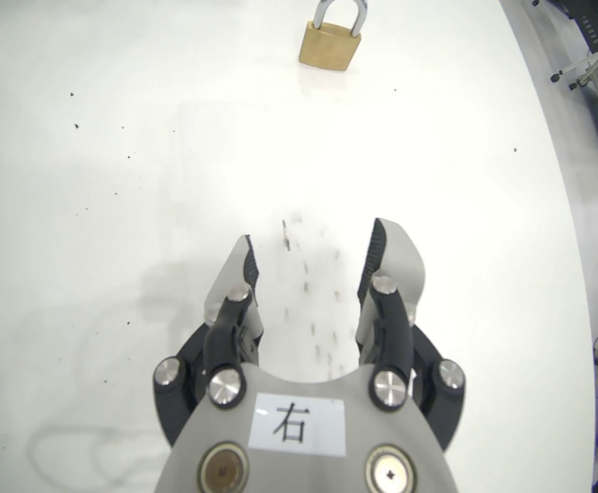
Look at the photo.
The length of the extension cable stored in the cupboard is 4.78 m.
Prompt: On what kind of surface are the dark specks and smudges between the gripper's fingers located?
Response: The dark specks and smudges are on a white, smooth surface.

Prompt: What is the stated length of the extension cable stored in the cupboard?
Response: The stated length of the extension cable is 4.78 m.

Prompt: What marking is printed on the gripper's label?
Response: The black character 右

Prompt: For this image, determine the depth of the spot at [285, 235]. I need it in centimeters. Return JSON.
Response: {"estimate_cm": 16.6}

Prompt: Does the surface at [132, 413] appear deeper in the image than the surface at [490, 12]? Return JSON.
Response: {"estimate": false}

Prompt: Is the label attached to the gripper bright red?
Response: No, the label attached to the gripper is white.

